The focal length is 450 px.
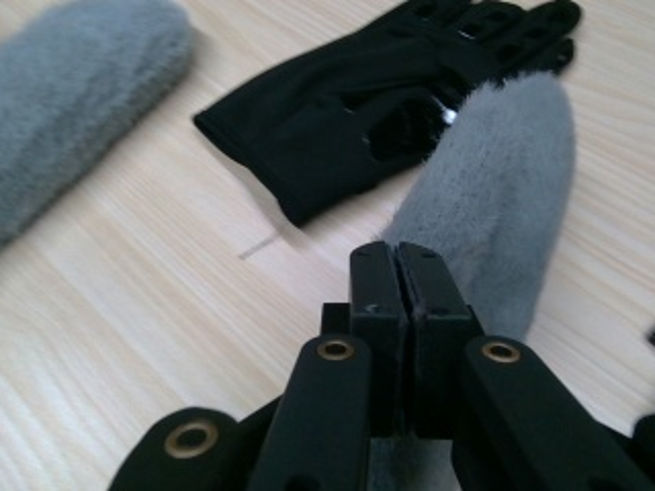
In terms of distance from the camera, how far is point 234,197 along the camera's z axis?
0.708 feet

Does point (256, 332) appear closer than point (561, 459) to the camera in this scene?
No

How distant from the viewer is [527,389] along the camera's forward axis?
6.0cm

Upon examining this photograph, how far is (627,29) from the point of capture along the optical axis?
0.849 ft

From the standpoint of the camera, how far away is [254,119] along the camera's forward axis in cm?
22.1

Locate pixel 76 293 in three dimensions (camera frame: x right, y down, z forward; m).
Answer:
(-0.108, 0.021, 0.196)

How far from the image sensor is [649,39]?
0.25 metres

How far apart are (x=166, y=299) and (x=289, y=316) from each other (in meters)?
0.05

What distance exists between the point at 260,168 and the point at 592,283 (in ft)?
0.51

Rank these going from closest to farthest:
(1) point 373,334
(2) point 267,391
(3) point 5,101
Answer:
(1) point 373,334 → (2) point 267,391 → (3) point 5,101

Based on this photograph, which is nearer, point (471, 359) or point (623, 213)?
point (471, 359)

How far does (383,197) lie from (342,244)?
1.26 inches

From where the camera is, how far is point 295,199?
0.20m

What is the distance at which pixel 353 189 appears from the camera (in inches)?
7.98

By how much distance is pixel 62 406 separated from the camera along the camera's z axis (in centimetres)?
17.4

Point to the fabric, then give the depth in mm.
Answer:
(498,193), 141 mm

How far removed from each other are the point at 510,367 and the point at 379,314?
23 millimetres

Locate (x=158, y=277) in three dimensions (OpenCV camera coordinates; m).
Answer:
(-0.074, 0.014, 0.198)
